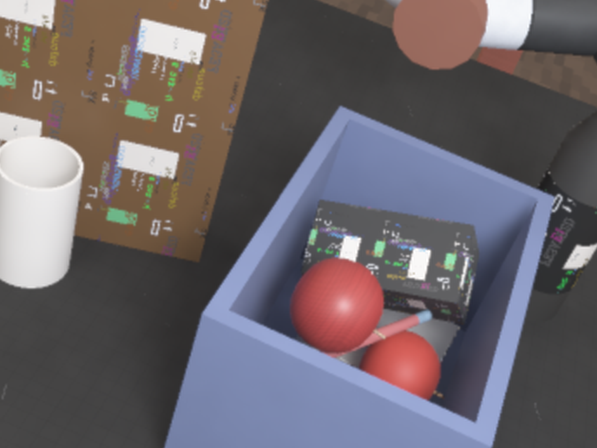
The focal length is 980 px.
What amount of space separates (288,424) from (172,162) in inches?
11.11

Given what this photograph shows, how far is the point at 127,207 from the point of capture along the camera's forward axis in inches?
34.46

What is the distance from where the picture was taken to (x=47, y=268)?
0.829 meters

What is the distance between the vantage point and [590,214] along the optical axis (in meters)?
0.887

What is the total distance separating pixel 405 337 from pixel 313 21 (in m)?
0.688

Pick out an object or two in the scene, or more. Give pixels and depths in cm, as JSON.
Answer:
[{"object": "box", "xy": [124, 63], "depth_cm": 78.1}, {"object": "mug", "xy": [26, 212], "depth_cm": 78.1}]

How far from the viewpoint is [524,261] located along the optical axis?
76.0 centimetres

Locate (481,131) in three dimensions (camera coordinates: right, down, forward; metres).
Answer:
(0.228, -0.116, 1.229)

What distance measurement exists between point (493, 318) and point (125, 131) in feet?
1.113

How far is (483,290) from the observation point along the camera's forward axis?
0.901 metres

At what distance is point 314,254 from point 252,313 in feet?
0.222

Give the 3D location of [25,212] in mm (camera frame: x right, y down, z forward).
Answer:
(-219, -9, 782)

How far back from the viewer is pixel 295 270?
0.938 m

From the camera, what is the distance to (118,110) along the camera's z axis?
2.657ft

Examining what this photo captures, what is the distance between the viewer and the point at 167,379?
800 mm
